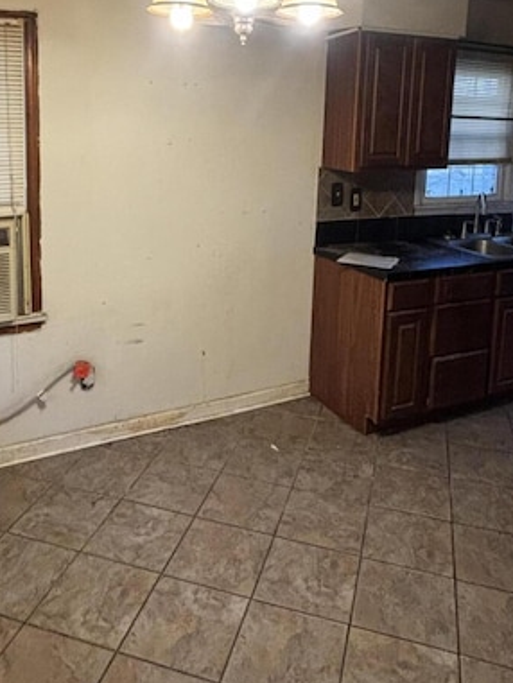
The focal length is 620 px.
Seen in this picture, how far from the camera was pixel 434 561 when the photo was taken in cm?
269

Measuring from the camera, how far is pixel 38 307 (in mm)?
2931

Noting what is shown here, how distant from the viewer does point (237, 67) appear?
9.79 feet

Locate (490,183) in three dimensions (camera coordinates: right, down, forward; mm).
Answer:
(1611, -1119, 4194)

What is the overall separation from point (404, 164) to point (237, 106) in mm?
1003

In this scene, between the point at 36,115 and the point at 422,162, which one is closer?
the point at 36,115

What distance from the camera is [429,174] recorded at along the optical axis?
3907mm

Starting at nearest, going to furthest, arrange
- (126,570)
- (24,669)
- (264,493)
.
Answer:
(24,669)
(126,570)
(264,493)

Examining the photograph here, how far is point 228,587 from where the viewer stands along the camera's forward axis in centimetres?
252

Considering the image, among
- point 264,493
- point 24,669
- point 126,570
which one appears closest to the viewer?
point 24,669

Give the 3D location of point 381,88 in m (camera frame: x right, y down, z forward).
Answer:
(0.67, -1.36, 3.11)

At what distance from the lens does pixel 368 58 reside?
302cm

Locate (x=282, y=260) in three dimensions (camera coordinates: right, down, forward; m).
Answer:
(0.15, -0.50, 3.56)

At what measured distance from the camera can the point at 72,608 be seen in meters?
2.39

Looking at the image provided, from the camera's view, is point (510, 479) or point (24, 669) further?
point (510, 479)

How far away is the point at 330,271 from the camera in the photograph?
3576mm

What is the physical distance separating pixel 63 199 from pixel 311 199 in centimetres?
143

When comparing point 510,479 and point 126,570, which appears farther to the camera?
point 510,479

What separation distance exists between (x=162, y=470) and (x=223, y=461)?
0.99 ft

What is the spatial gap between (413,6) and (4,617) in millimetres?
3234

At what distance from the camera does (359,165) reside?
10.6 feet

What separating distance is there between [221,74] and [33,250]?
4.23ft

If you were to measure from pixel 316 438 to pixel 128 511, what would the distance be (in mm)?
1092
